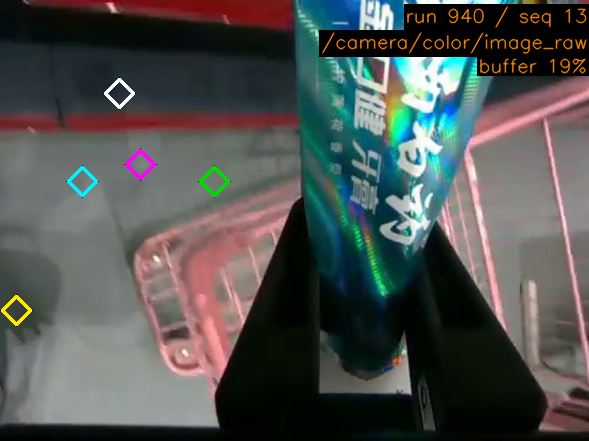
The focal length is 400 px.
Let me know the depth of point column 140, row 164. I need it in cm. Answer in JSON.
{"value_cm": 83.6}
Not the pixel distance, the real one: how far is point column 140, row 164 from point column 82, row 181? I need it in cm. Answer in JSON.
{"value_cm": 10.9}
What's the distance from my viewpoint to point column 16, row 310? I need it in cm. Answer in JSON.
{"value_cm": 78.6}
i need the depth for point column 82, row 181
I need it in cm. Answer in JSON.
{"value_cm": 80.3}
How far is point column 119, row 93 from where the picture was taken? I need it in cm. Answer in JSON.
{"value_cm": 79.2}
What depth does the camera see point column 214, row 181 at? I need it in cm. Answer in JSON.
{"value_cm": 89.3}
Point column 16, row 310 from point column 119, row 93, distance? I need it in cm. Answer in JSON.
{"value_cm": 45.6}
